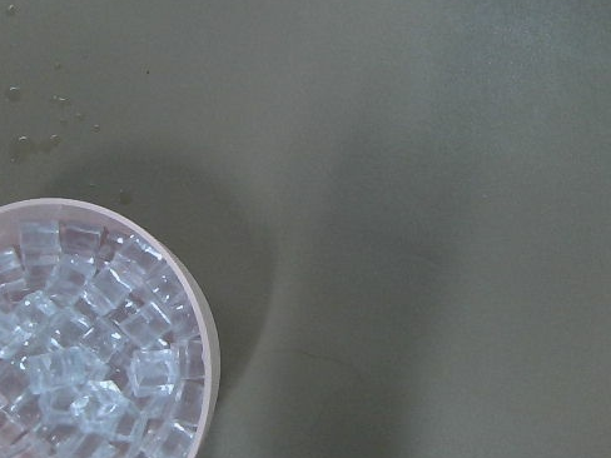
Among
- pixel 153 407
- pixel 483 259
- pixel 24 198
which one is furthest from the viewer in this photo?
pixel 24 198

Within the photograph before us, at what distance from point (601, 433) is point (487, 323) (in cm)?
9.6

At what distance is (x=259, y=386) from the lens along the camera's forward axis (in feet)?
1.31

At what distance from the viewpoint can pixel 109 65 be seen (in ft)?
1.47

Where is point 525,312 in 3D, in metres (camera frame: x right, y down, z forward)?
(0.143, 0.054, 0.372)

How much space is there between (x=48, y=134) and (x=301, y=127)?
0.20 metres

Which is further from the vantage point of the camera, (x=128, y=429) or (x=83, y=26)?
(x=83, y=26)

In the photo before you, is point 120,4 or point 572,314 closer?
point 572,314

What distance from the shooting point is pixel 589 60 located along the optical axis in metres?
0.38

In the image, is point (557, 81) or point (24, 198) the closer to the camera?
point (557, 81)

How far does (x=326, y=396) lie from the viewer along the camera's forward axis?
392mm

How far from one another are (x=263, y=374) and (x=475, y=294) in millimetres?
154

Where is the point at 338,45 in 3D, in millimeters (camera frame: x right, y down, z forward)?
(24, -132, 414)

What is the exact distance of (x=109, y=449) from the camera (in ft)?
1.19

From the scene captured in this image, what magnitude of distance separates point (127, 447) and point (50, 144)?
0.766 ft

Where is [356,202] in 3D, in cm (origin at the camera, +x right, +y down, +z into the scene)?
(3.5, -1.9, 40.0)

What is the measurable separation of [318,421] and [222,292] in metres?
0.11

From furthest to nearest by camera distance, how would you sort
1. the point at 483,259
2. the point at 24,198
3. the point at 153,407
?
1. the point at 24,198
2. the point at 483,259
3. the point at 153,407

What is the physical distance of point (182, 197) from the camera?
425mm

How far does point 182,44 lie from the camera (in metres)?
0.44

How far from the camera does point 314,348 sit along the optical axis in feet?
1.30

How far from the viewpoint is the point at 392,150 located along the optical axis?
15.70 inches

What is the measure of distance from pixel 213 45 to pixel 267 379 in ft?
0.81
